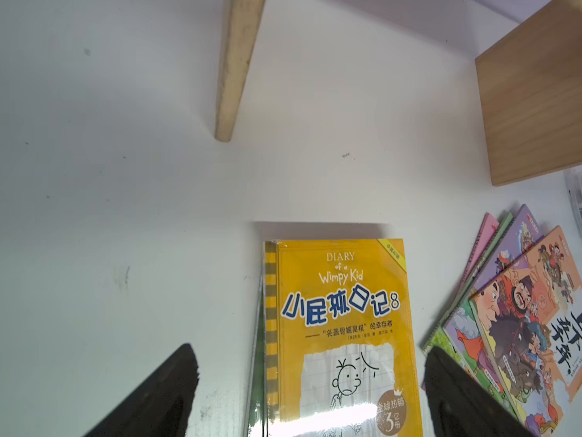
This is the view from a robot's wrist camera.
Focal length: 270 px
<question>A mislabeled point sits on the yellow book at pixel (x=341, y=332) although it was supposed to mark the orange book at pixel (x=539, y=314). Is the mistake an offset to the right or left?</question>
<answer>left</answer>
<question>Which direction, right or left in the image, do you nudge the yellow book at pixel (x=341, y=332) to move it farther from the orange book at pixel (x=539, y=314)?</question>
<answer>left</answer>
